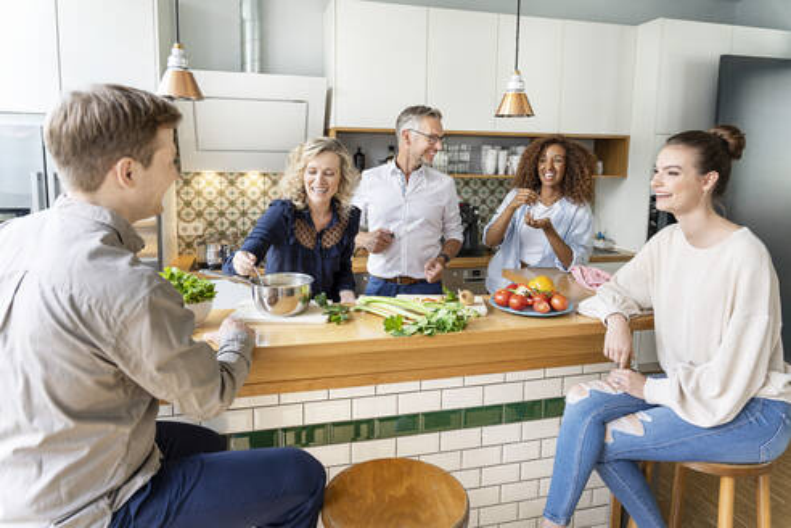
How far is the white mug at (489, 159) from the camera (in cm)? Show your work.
Endpoints: (490, 147), (488, 175)
True size ≈ 21.6 cm
Size in the image = √((490 − 488)² + (175 − 147)²) = 28 px
Focal length ≈ 600 px
Distance = focal length × true size ÷ size in the image = 600 × 21.6 ÷ 28 = 462.9 cm
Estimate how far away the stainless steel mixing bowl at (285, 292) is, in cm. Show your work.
Endpoints: (251, 292), (311, 292)
True size ≈ 19.9 cm
Size in the image = 311 − 251 = 60 px
Distance = focal length × true size ÷ size in the image = 600 × 19.9 ÷ 60 = 199.0 cm
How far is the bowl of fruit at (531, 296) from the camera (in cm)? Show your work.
Endpoints: (489, 299), (568, 299)
True size ≈ 28.7 cm
Size in the image = 568 − 489 = 79 px
Distance = focal length × true size ÷ size in the image = 600 × 28.7 ÷ 79 = 218.0 cm
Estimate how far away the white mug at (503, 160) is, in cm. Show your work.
Endpoints: (503, 149), (500, 175)
True size ≈ 20.8 cm
Size in the image = √((503 − 500)² + (175 − 149)²) = 26 px
Distance = focal length × true size ÷ size in the image = 600 × 20.8 ÷ 26 = 480.0 cm
